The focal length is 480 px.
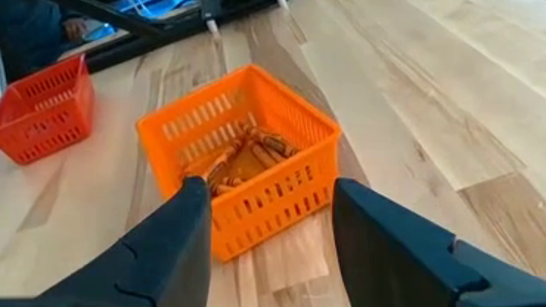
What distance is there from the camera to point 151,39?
27.59 inches

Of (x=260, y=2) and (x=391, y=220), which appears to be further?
(x=260, y=2)

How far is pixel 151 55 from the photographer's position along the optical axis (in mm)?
685

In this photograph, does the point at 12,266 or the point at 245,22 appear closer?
the point at 12,266

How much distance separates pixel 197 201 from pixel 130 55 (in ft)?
2.189

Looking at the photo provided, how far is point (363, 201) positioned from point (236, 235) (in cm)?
21.1

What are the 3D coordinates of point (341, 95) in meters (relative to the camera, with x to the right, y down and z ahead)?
(0.060, -0.053, 0.432)

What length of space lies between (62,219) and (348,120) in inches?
10.34

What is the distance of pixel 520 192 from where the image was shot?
11.27 inches

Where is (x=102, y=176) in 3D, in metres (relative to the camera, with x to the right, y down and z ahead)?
(-0.164, 0.022, 0.450)

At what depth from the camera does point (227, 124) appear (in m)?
0.413

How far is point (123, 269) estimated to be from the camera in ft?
0.209

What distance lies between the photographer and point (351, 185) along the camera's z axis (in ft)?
0.335

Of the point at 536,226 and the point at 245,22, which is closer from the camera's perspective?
the point at 536,226

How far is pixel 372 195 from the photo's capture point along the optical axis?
97 mm

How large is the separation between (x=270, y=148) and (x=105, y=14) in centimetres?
42.5

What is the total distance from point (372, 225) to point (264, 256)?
23.0 centimetres

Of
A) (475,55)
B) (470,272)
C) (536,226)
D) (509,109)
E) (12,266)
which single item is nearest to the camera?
(470,272)

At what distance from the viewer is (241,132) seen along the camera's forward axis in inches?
16.47

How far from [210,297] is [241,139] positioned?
6.06 inches

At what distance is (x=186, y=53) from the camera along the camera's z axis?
2.108ft

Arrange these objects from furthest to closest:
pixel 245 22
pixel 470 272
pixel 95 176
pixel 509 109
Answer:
pixel 245 22 → pixel 95 176 → pixel 509 109 → pixel 470 272

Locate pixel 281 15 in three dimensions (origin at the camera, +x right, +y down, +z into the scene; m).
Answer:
(0.010, -0.189, 0.646)
